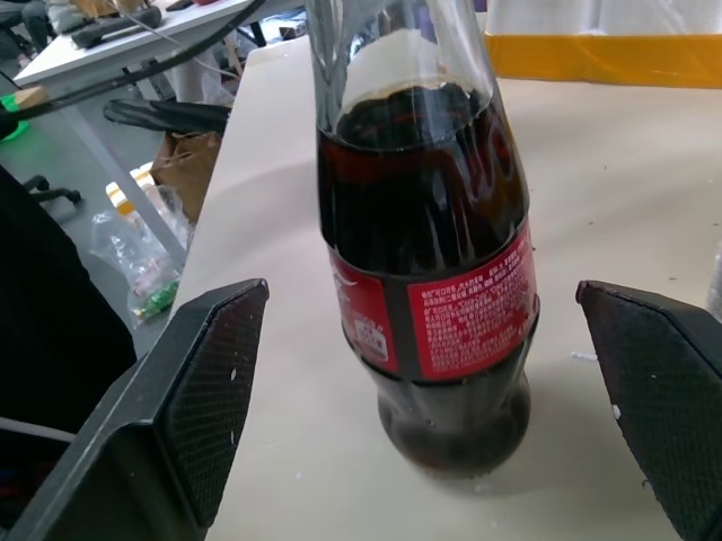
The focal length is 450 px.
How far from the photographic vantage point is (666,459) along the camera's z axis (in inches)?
2.86

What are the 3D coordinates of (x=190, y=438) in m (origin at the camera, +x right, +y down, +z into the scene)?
(-0.024, 0.024, 0.063)

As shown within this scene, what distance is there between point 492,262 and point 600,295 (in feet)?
0.07

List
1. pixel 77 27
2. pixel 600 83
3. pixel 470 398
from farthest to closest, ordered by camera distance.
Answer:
1. pixel 77 27
2. pixel 600 83
3. pixel 470 398

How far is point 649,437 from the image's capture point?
0.253ft

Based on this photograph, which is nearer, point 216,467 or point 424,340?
point 216,467

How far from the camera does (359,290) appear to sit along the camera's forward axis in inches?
4.09

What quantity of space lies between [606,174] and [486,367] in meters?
0.20

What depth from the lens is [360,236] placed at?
9.7 cm

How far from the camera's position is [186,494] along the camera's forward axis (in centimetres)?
6.3

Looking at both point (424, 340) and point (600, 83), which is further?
point (600, 83)

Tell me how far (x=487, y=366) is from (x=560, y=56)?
1.042 feet

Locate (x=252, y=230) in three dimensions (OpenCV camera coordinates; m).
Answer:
(-0.073, -0.027, 0.310)

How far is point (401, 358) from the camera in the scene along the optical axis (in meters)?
0.11

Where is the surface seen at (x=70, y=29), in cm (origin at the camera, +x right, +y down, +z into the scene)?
(-70.0, -58.5, 107.3)

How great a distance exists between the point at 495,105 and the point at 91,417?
89mm

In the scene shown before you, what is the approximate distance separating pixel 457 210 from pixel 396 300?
24 mm

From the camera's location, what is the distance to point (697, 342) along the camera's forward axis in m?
0.07

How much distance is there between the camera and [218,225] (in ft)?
1.08

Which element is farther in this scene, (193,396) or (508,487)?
(508,487)

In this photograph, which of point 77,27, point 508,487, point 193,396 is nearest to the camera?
point 193,396

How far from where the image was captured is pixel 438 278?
0.10m
